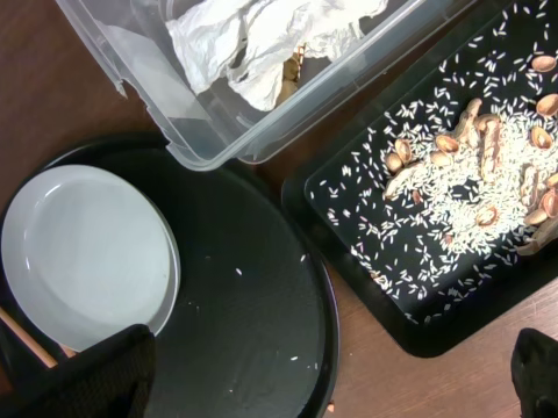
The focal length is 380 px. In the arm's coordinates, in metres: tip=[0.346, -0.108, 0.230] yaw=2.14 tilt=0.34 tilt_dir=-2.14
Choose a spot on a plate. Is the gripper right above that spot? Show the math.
Plate: at (91, 262)
Where the gripper would land: (373, 215)
Offset right in the image: about -0.278 m
Offset up in the image: about -0.055 m
Image right, in the arm's axes = (cos(yaw), sin(yaw)) = (cos(2.14), sin(2.14)) = (-0.539, 0.842)
Image up, in the arm's axes = (-sin(yaw), cos(yaw)) = (-0.842, -0.539)
Move = offset right * image right + offset up * image up = -0.278 * (-0.539, 0.842) + (-0.055) * (-0.842, -0.539) = (0.196, -0.204) m
New position = tip + move = (0.346, -0.108) + (0.196, -0.204) = (0.542, -0.312) m
Length of the move = sqrt(0.196^2 + (-0.204)^2) = 0.283 m
Lined up (within 0.02 m)? 0.283 >= 0.02, so no
